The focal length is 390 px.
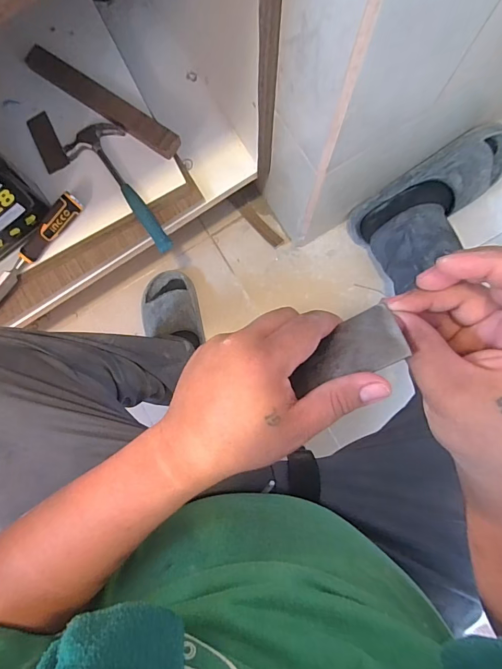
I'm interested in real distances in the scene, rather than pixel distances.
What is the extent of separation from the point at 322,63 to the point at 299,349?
1.075ft

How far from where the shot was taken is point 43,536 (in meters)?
0.249

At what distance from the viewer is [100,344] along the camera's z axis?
55.5 centimetres

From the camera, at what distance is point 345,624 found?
0.248 metres

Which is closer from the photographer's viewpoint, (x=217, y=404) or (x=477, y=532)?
(x=217, y=404)

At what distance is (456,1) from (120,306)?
676 millimetres

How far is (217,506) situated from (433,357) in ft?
0.746

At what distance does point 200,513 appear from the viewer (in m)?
0.339

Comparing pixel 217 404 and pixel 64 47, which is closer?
pixel 217 404

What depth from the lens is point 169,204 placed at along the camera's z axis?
26.14 inches

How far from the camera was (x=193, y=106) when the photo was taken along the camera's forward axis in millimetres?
714

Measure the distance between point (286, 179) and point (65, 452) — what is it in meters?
0.547

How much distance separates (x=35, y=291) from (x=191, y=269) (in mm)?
310

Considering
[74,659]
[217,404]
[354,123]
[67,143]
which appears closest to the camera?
[74,659]

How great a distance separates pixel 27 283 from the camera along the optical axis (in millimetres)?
650

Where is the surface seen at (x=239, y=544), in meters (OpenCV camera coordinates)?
(-0.010, 0.162, 0.291)

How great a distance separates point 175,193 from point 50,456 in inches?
18.58

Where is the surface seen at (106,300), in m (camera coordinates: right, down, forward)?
(-0.320, -0.072, 0.833)

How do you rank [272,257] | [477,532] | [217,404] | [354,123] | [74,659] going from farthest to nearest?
1. [272,257]
2. [354,123]
3. [477,532]
4. [217,404]
5. [74,659]

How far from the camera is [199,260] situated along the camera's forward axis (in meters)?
0.833

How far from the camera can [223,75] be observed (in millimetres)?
711

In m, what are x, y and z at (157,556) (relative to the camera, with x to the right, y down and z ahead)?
(-0.077, 0.181, 0.300)

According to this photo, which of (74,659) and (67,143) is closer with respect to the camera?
(74,659)
